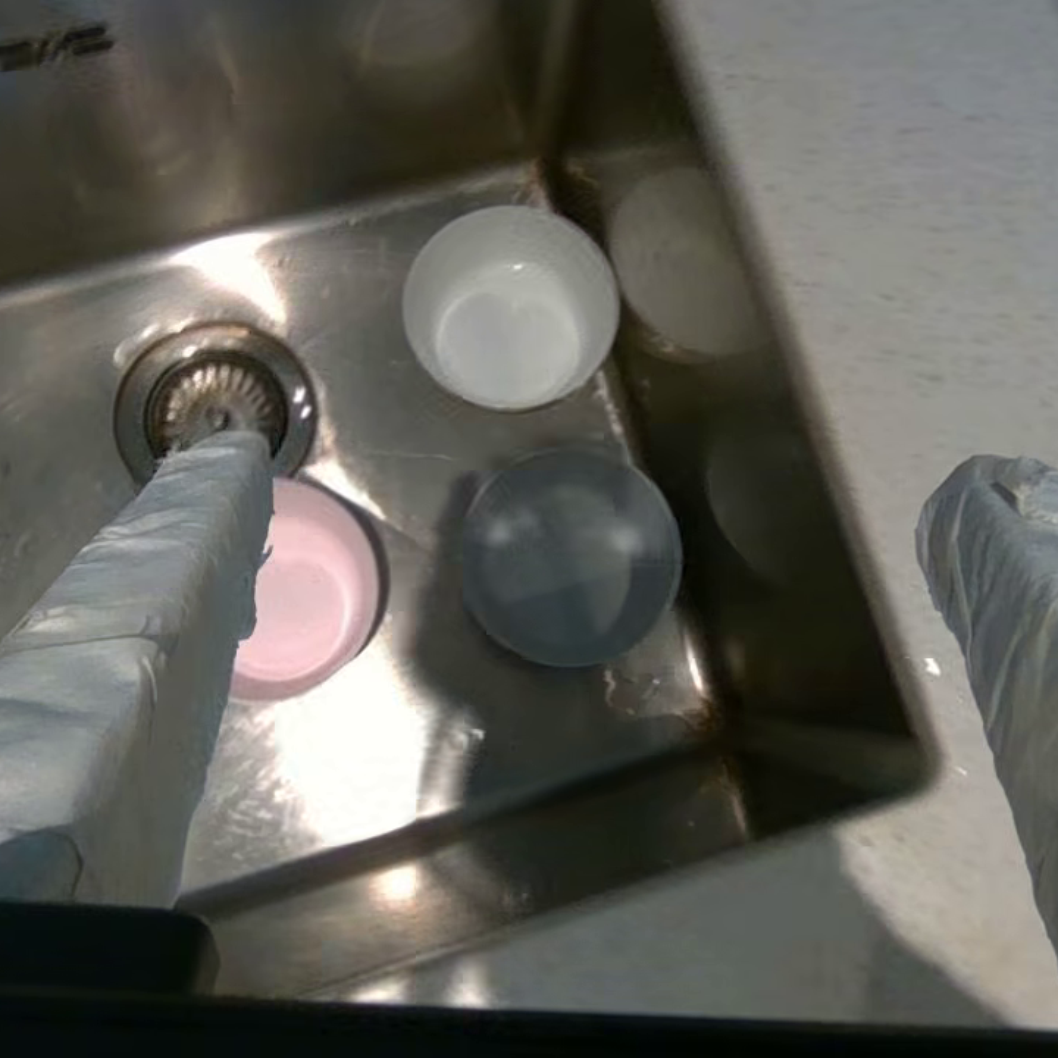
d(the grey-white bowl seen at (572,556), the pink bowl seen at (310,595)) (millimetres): 161
